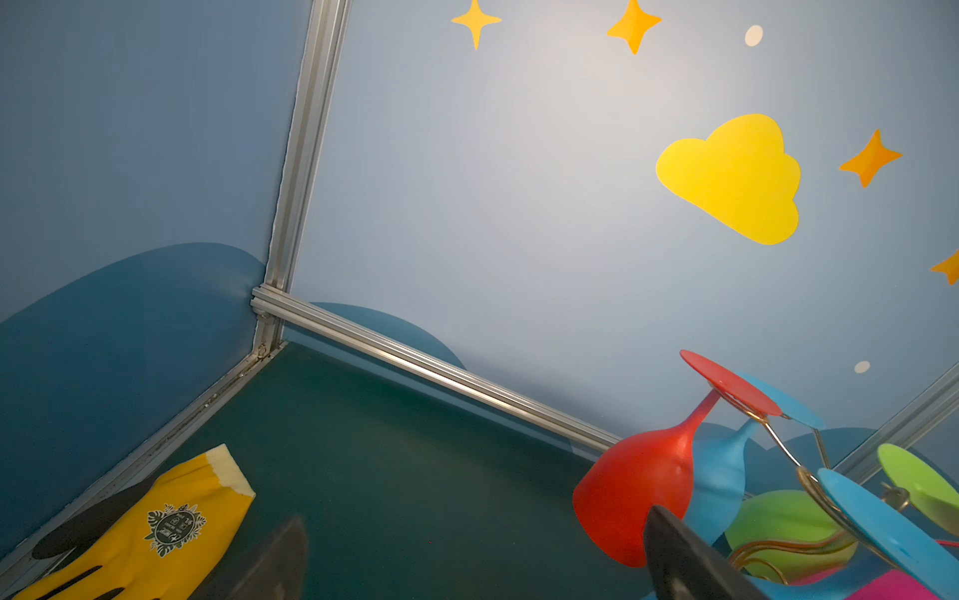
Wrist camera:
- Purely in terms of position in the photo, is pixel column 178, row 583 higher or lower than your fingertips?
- Pixel column 178, row 583 is lower in the photo.
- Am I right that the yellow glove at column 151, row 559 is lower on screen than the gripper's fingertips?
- Yes.
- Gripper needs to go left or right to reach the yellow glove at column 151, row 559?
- Relative to the gripper, the yellow glove at column 151, row 559 is on the left.
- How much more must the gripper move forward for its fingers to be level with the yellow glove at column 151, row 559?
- Along where the gripper points, the separation between its tips and the yellow glove at column 151, row 559 is 11 cm.
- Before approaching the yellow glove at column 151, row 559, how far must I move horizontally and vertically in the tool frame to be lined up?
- Aligning the claw with the yellow glove at column 151, row 559 in the gripper frame takes 26 cm to the left and 19 cm down.
